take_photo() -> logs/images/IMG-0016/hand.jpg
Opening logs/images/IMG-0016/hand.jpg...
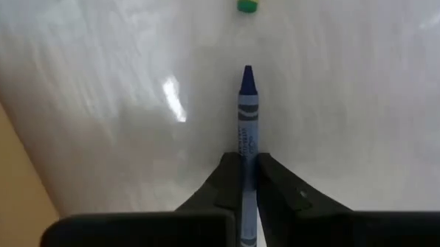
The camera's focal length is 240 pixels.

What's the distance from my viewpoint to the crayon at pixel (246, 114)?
8.7 cm
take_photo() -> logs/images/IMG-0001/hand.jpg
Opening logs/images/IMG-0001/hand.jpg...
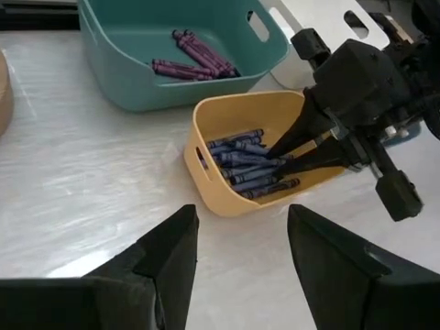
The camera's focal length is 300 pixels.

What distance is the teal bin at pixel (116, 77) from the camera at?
25.1 cm
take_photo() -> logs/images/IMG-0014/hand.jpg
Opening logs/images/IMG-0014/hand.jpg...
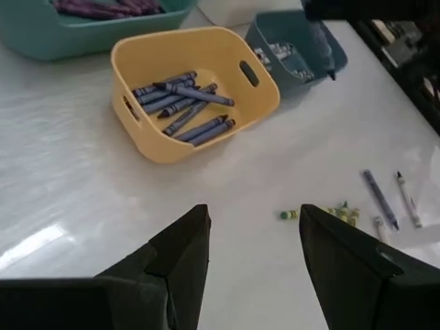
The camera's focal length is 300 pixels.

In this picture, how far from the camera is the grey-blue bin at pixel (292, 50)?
46.4 cm
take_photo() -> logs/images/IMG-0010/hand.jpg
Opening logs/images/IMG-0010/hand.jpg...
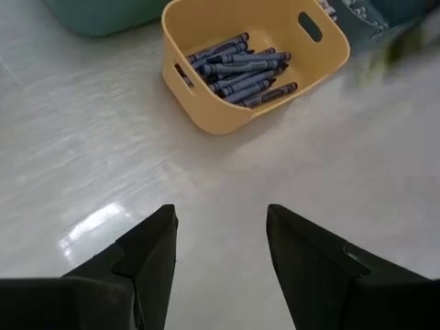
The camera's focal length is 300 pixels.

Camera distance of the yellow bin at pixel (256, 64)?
28.8 cm
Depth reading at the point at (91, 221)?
20.3 cm
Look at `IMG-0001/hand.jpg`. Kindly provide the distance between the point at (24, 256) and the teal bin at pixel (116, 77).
15.3 cm
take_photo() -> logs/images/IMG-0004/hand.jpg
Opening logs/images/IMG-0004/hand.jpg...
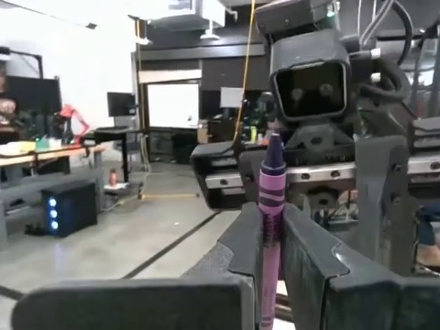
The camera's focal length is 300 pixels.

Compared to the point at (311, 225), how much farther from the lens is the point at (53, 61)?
370.9 cm
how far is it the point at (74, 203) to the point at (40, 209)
31.8 cm
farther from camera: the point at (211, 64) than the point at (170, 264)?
yep
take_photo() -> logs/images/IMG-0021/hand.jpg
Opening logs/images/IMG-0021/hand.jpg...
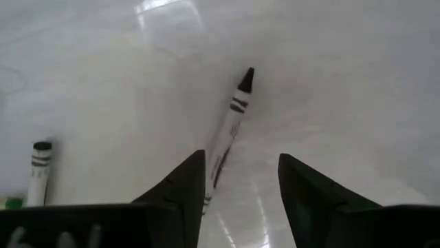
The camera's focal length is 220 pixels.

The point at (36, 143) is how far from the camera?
12.8 cm
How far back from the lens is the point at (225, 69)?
11.7 cm
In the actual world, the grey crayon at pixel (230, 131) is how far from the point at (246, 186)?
3.7 cm
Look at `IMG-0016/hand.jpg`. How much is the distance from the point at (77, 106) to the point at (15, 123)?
2.6 cm
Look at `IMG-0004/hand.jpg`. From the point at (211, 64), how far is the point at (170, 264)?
359.5 cm
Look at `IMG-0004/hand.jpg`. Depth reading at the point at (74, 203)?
302.5 cm
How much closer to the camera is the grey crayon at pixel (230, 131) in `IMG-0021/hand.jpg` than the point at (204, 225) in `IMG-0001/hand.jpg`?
14.1 cm
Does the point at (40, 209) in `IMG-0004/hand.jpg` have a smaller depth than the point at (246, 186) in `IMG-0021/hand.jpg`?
nope
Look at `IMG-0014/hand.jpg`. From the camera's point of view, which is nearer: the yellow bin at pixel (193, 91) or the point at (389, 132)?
the yellow bin at pixel (193, 91)
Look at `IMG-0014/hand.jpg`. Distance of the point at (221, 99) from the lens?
32.8 cm
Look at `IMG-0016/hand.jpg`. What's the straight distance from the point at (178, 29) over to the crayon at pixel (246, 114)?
4.2 cm
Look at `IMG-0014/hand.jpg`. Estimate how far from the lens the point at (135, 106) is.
23.3 cm
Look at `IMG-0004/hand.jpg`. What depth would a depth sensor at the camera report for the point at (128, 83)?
493.5 cm
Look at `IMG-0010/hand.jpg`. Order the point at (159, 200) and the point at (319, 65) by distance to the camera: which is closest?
the point at (159, 200)
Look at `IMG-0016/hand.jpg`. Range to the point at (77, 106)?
9.6 cm
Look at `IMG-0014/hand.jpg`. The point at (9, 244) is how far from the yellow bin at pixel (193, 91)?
20.4 cm
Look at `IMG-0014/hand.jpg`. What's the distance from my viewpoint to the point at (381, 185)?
44.8 cm
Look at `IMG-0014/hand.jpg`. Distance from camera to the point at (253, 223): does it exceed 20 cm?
yep
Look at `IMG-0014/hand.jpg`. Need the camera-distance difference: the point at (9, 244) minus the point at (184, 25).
-18.3 cm
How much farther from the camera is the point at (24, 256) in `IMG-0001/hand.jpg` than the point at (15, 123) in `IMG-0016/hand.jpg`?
9.7 cm
